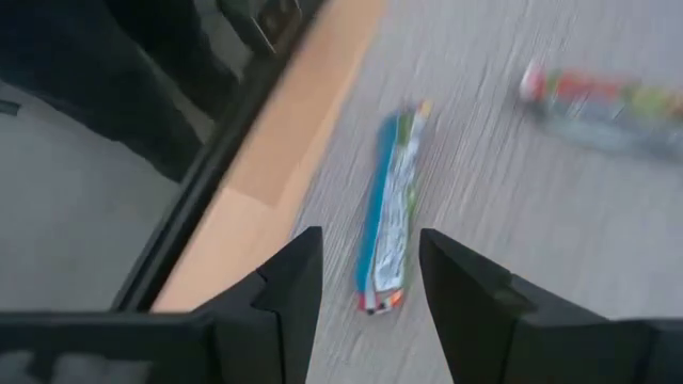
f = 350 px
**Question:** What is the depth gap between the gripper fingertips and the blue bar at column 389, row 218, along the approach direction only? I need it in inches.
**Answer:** 3.8 inches

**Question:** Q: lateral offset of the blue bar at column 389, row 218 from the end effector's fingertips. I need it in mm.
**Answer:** 19 millimeters to the right

